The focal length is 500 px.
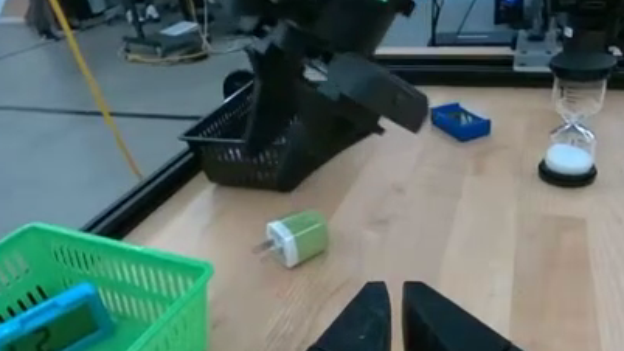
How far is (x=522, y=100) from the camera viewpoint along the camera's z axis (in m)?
0.567

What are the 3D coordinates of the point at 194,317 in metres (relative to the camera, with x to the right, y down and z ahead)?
(-0.062, 0.075, 0.266)

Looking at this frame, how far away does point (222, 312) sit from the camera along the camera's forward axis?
1.048ft

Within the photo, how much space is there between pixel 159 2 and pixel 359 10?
165.21 inches

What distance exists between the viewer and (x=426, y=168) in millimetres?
454

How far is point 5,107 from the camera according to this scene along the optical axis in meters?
3.471

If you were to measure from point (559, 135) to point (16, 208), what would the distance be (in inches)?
91.76

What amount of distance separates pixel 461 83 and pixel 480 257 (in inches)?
13.53

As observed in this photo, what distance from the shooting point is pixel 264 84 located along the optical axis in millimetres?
360

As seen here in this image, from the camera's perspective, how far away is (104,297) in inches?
12.52

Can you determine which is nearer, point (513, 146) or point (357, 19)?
point (357, 19)

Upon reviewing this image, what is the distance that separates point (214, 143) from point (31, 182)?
2.332 meters

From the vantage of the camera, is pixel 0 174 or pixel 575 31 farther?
pixel 0 174

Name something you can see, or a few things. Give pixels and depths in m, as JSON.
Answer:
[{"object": "small green plug", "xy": [298, 241], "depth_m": 0.342}]

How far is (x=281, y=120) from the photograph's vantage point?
374mm

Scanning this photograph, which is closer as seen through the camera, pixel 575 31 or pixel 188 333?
pixel 188 333

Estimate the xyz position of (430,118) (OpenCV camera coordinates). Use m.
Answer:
(0.129, -0.061, 0.541)

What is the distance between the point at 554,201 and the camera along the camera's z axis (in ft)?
1.255
